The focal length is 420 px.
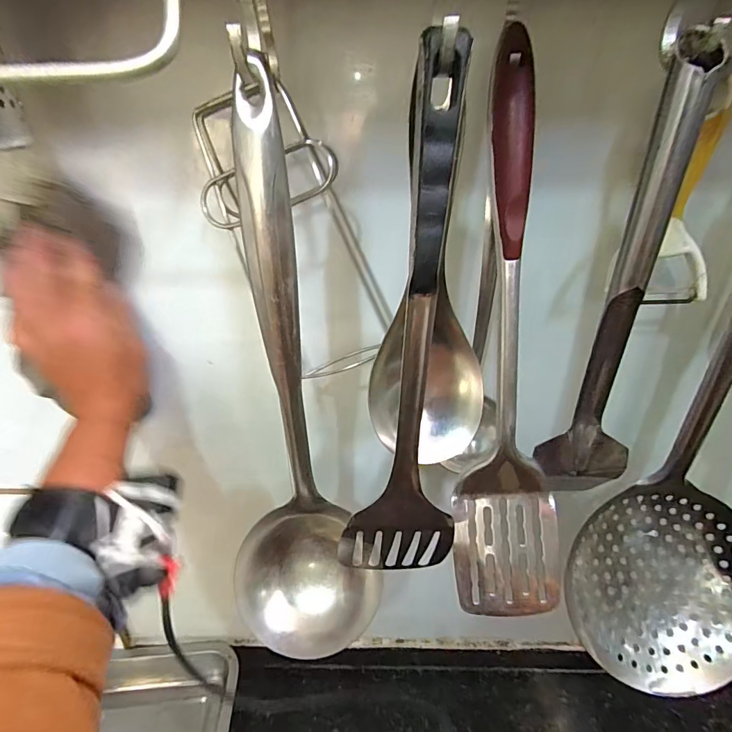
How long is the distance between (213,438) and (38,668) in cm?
21.3

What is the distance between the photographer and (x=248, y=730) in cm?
49.4

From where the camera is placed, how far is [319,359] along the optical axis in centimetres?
35.5

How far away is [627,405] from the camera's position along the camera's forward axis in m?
0.377

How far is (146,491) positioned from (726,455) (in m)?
0.496

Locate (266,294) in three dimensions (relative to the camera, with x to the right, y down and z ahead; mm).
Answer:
(-52, -38, 222)

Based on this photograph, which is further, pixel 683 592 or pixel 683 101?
pixel 683 592

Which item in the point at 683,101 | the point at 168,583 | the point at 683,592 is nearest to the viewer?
the point at 683,101

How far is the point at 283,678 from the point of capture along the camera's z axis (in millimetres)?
533

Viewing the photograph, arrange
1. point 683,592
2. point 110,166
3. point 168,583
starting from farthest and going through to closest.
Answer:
point 683,592
point 110,166
point 168,583

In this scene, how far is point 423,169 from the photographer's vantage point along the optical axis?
0.183 meters

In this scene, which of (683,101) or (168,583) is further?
(168,583)

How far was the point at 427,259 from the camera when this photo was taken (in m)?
0.197

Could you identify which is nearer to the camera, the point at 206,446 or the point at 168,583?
the point at 168,583

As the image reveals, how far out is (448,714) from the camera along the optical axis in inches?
20.21

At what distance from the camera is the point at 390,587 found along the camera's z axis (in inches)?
21.82

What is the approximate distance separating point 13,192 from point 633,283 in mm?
397

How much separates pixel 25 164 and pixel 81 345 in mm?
125

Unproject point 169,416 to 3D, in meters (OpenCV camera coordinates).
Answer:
(-0.187, 0.048, 0.401)

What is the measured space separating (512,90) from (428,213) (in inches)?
3.95

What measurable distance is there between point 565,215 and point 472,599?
10.75 inches

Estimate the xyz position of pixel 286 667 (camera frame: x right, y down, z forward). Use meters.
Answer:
(-0.101, 0.385, 0.540)

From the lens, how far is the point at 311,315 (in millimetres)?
341
